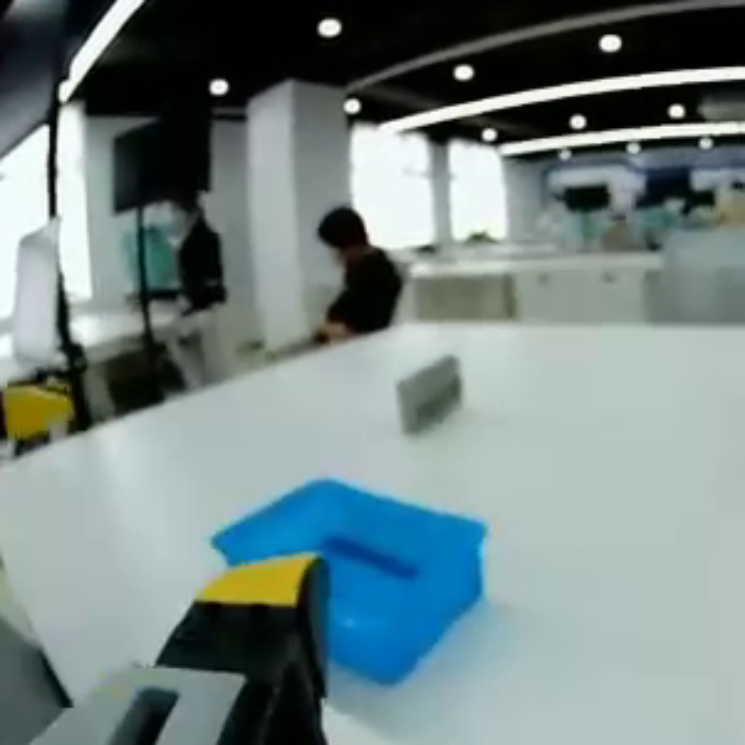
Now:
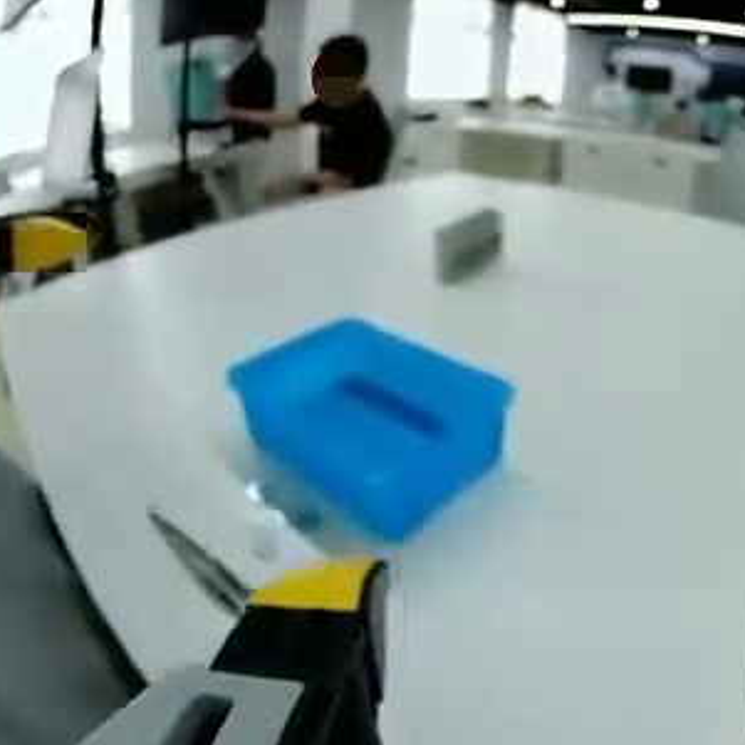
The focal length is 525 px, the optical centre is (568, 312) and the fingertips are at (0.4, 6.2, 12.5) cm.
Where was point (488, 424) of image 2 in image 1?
[466, 564]
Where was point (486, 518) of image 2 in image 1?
[473, 653]
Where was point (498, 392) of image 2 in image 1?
[471, 532]
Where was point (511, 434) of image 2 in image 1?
[489, 570]
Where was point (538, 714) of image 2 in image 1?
out of view
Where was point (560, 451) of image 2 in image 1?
[540, 578]
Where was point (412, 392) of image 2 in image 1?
[388, 543]
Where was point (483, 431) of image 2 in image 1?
[462, 571]
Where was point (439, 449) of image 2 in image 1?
[421, 593]
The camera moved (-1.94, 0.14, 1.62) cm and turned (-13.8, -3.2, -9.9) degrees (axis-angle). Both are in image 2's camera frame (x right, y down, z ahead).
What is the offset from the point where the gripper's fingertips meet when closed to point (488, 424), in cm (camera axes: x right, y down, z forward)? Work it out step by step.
Match in image 1: (466, 564)
Lens distortion: too large to triangulate
Depth by eye ≈ 29.9 cm
Right of the camera ≈ -4.7 cm
Down from the camera ≈ 6.6 cm
Offset = (right, down, depth) - fingertips = (-4.7, 6.6, 29.9) - (0.4, 6.2, 12.5) = (-5.1, 0.4, 17.4) cm
Would the fingertips close on that exact spot? no
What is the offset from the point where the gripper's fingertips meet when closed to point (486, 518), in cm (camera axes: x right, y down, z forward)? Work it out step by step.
Match in image 1: (473, 653)
Lens distortion: too large to triangulate
Depth by eye ≈ 28.5 cm
Right of the camera ≈ -4.8 cm
Down from the camera ≈ 11.9 cm
Offset = (right, down, depth) - fingertips = (-4.8, 11.9, 28.5) - (0.4, 6.2, 12.5) = (-5.2, 5.7, 16.0) cm
Would the fingertips close on that exact spot? no
